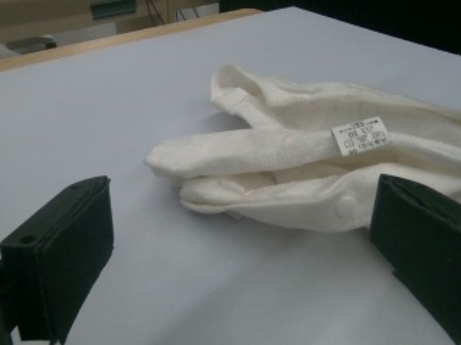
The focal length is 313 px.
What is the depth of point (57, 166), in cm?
21.5
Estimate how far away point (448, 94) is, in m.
0.313
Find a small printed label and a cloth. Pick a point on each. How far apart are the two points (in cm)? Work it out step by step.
Small printed label: at (357, 136), depth ≈ 11.9 cm
Cloth: at (304, 187), depth ≈ 12.8 cm
Offset across the image ≈ 2.7 cm
Depth offset = 12.8 - 11.9 = 0.9 cm
Distance = sqrt(offset across the image^2 + depth offset^2) = sqrt(2.7^2 + 0.9^2) = 2.8 cm
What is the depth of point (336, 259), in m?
0.165
